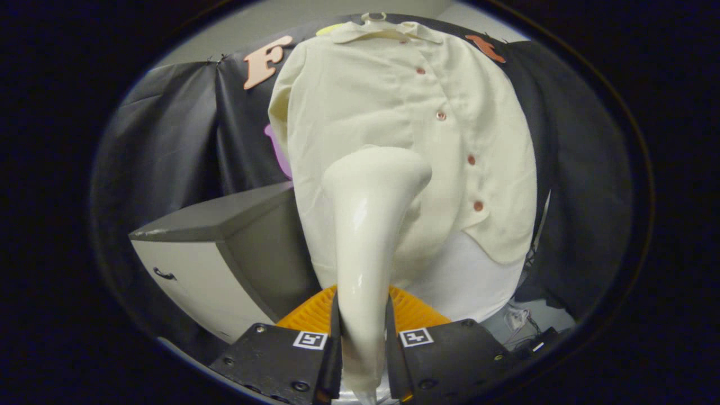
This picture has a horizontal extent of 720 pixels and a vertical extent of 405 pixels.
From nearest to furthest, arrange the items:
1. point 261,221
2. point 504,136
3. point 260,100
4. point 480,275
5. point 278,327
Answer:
point 278,327 → point 261,221 → point 504,136 → point 480,275 → point 260,100

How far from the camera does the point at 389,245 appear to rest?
120 millimetres

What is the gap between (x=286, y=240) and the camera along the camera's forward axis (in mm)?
224

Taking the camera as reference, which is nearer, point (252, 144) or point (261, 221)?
point (261, 221)

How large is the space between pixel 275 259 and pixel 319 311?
12.3cm

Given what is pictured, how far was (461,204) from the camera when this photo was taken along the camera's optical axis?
227mm

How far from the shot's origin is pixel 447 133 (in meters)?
0.208

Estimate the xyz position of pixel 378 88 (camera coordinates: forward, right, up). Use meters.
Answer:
(0.201, 0.019, 0.192)

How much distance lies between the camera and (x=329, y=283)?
0.866ft

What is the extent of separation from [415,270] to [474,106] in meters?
0.301

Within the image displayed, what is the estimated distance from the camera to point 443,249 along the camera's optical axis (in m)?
0.242

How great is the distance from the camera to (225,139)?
1.683ft

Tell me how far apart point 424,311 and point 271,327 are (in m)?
0.087

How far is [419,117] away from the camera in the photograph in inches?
8.19

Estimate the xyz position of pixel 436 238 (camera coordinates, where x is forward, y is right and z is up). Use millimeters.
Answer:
(233, 97, -44)

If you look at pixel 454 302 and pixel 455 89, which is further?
pixel 454 302

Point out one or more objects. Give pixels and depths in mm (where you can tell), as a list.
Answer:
- grey cabinet [225,241]: 123 mm
- steamer [368,225]: 119 mm
- shirt [394,140]: 214 mm
- hanger [374,17]
